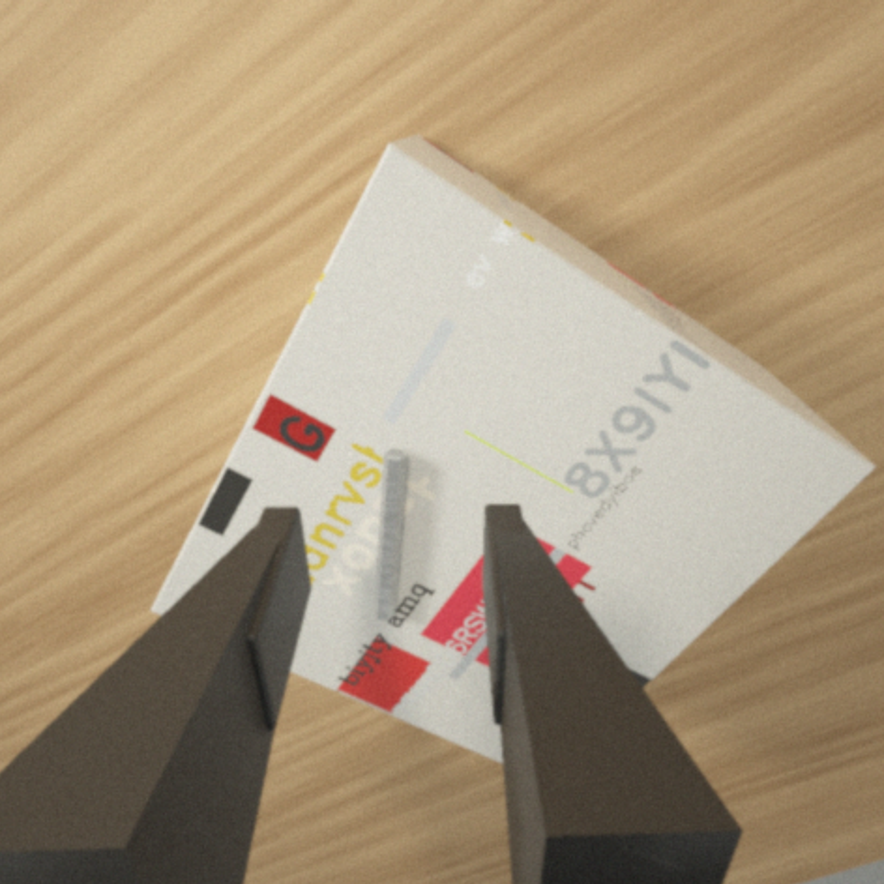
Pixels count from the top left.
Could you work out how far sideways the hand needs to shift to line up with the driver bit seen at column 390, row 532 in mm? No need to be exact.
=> Left by 7mm.
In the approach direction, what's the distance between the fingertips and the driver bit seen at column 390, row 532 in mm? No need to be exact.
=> 52mm.
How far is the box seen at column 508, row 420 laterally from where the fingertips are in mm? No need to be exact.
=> Right by 28mm.
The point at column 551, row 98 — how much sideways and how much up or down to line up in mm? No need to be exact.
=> Right by 47mm and up by 75mm.
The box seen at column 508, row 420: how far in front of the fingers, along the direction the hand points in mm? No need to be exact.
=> 58mm.
